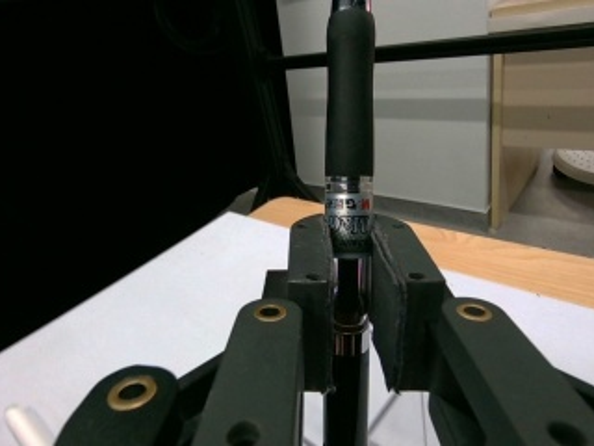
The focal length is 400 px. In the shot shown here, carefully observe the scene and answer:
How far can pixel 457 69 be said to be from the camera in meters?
1.256

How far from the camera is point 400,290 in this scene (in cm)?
7.6

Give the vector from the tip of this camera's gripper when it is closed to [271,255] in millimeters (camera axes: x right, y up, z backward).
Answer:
(-41, -30, -349)

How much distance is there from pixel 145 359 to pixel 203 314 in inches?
2.51

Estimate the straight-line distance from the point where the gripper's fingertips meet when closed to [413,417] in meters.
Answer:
0.193

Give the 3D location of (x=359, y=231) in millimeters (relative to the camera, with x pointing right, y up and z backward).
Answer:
(15, -2, -100)

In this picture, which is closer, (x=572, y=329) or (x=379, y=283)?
(x=379, y=283)

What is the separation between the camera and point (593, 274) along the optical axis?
359 millimetres

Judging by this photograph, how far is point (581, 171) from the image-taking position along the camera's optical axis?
1502 mm

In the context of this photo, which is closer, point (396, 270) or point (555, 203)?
point (396, 270)

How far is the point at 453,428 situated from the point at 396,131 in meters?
1.511

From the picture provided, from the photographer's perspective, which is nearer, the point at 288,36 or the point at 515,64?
the point at 515,64

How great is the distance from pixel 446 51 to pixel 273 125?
0.687 m

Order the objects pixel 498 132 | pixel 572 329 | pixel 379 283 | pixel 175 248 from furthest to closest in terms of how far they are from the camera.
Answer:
pixel 498 132 → pixel 175 248 → pixel 572 329 → pixel 379 283

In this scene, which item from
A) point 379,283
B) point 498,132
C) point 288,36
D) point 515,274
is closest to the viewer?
point 379,283

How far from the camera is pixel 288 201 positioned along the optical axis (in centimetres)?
61.3

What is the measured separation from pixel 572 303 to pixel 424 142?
3.912 ft

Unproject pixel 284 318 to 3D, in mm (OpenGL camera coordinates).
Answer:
(-2, -16, -69)

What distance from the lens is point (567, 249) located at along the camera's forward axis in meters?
1.292

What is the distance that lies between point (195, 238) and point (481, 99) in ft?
3.625

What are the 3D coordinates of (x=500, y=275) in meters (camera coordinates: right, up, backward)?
(0.196, -0.051, -0.382)

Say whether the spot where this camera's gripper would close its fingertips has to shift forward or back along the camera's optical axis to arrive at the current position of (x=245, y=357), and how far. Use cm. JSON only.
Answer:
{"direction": "back", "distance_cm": 5.3}

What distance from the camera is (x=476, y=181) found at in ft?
4.634

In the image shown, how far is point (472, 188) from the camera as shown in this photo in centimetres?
143.5

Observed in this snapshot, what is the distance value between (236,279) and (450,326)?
383 mm

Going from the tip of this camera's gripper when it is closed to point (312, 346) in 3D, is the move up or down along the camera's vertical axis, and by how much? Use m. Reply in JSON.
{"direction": "down", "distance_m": 0.017}

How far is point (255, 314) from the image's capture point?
70mm
